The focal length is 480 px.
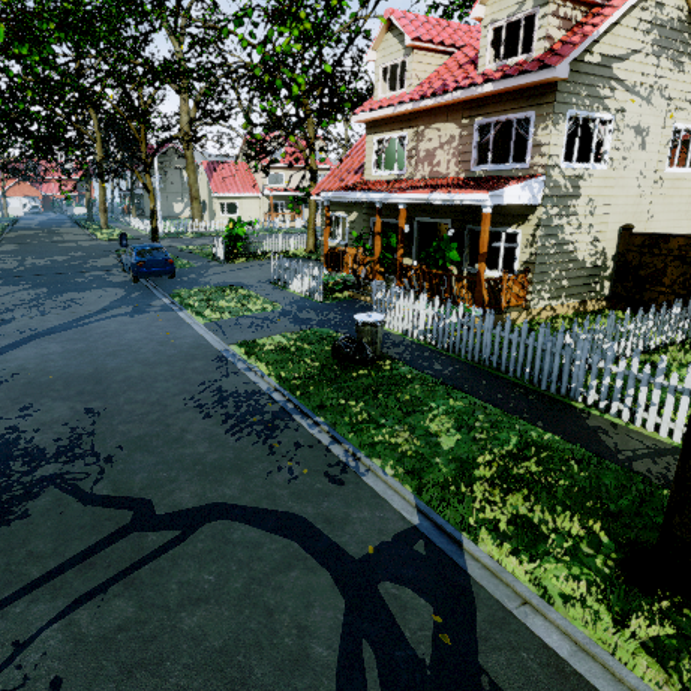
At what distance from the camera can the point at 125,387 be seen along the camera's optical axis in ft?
29.6

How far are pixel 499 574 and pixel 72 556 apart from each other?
4342mm

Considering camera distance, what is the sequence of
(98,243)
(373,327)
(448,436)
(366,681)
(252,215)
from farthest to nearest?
(252,215) > (98,243) > (373,327) > (448,436) > (366,681)

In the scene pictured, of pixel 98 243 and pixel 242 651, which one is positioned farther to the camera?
pixel 98 243

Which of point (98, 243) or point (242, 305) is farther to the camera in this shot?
point (98, 243)

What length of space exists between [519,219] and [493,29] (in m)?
5.50

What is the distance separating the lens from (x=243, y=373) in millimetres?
10001

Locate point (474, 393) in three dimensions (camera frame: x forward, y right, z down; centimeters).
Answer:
(908, 231, 84)

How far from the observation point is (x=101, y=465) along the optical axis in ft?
21.3

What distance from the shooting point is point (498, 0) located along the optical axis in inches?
499

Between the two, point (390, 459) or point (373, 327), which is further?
point (373, 327)

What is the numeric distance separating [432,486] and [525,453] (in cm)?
160

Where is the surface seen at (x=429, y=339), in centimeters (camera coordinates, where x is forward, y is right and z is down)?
(1180, 197, -19)

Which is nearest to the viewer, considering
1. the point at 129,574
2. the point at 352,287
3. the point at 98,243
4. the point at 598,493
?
the point at 129,574

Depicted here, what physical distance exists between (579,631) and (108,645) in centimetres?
400

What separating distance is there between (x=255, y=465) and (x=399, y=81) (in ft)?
54.0

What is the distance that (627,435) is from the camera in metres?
7.77

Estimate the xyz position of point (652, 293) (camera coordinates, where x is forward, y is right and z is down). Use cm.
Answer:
(1435, 863, -156)

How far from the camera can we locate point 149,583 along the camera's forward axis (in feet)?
15.3

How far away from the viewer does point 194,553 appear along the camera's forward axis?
16.6 ft

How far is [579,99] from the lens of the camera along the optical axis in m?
12.4

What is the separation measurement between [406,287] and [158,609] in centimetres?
1314

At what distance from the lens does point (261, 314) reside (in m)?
14.4
